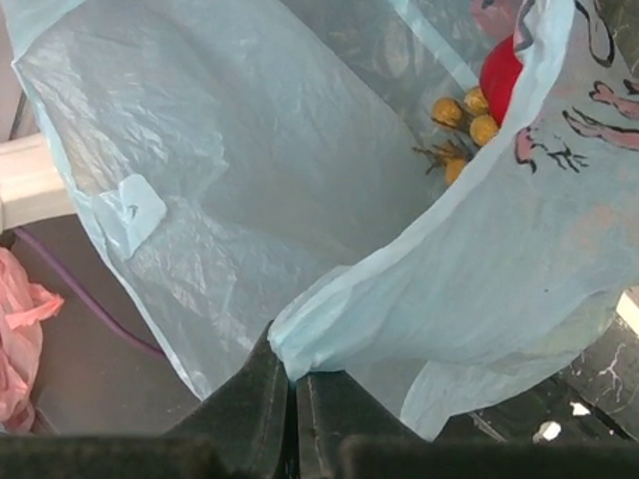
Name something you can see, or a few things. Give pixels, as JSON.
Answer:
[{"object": "red fruit", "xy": [501, 77]}]

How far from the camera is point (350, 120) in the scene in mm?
392

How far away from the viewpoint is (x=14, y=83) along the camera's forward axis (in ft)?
2.432

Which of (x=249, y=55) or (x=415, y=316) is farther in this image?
(x=249, y=55)

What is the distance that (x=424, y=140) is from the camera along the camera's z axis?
44.7cm

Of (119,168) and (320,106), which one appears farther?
(320,106)

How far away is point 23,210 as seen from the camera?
0.428 m

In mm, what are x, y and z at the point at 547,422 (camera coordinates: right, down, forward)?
(172, 138, 458)

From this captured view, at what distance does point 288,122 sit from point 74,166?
0.420 feet

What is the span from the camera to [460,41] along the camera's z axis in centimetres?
44.0

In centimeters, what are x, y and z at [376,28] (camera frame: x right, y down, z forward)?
(4.2, -15.5, 45.0)

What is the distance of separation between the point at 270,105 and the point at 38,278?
55.4cm

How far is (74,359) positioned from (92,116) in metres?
0.550

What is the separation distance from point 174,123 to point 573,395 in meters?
0.343

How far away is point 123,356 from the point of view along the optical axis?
2.310 feet

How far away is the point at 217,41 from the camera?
1.105ft

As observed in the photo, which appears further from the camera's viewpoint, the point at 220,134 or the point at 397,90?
the point at 397,90

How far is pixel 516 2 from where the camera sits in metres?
0.408
